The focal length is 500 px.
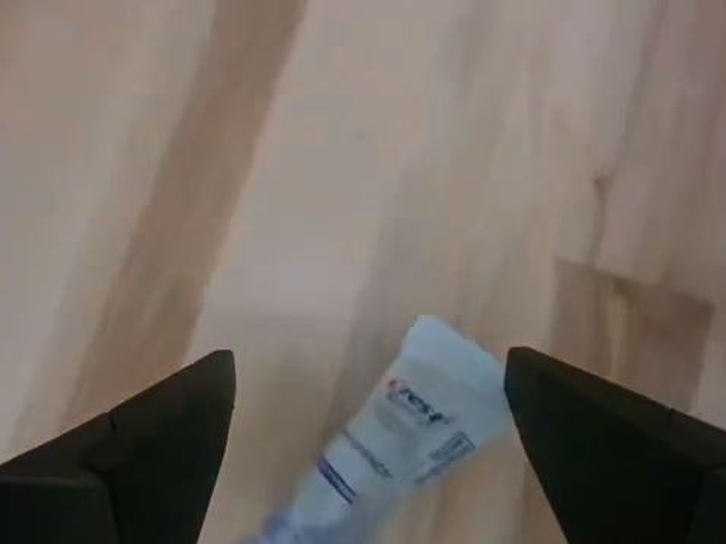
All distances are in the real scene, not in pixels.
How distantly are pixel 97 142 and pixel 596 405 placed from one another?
15.3 cm

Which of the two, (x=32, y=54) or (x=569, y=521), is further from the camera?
(x=32, y=54)

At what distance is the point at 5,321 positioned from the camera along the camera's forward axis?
0.470ft

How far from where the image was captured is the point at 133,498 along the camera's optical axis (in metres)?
0.06

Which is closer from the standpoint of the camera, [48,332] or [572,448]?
[572,448]

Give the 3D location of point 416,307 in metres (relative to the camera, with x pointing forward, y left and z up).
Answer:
(0.135, -0.014, -0.010)

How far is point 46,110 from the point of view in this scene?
154 mm

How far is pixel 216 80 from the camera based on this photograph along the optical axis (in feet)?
0.49

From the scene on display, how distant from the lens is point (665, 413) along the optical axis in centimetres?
7.6

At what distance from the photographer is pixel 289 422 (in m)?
0.13

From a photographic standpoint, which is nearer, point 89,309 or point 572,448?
point 572,448

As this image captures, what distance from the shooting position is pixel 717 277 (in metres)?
0.13

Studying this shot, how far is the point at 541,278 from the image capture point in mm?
134

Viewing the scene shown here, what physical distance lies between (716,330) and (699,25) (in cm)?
8.4

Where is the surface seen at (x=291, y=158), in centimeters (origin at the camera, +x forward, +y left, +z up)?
(14.5, 2.1, 3.3)

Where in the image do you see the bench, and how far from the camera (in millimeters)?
(69,226), 147 millimeters

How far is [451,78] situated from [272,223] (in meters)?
0.07

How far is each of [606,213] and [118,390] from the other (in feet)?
0.47
